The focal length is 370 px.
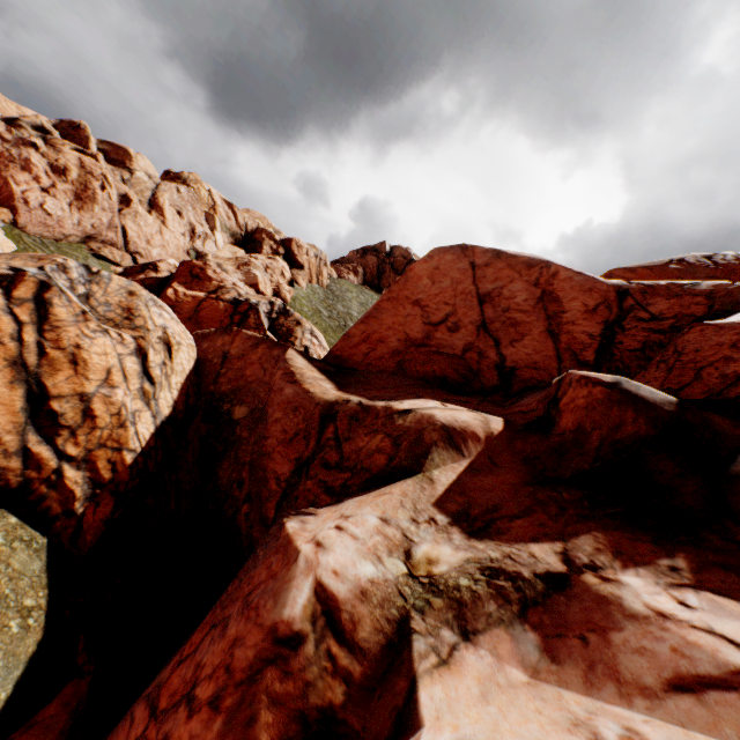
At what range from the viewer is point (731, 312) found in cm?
1538

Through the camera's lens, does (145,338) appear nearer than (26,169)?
Yes

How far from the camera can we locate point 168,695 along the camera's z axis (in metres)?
6.35

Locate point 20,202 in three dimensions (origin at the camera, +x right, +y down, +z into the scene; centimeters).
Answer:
(-1919, -917, 2030)

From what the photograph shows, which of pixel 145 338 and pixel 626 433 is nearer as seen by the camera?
pixel 626 433

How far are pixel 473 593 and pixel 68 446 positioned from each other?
39.4ft

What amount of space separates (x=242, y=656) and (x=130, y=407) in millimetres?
10122

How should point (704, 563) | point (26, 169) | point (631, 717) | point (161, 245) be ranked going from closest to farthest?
point (631, 717) → point (704, 563) → point (26, 169) → point (161, 245)

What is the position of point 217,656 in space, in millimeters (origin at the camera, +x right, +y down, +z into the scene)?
(-2416, 4547, 5879)

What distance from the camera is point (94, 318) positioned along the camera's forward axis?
1280 centimetres

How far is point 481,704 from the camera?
16.2 feet

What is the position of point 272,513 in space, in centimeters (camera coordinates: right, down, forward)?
(-327, 482, 1238)

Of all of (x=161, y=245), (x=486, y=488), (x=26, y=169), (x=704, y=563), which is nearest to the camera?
(x=704, y=563)

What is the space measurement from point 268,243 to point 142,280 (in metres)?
29.6

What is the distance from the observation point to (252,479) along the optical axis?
1371cm

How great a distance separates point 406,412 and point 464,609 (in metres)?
6.43

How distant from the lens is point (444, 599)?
249 inches

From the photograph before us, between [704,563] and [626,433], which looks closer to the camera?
[704,563]

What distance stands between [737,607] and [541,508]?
3526mm

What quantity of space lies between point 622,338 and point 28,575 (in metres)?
22.9

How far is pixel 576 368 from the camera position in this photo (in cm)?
1817

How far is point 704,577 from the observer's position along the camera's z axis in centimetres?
655

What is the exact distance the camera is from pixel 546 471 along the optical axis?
10.7 meters
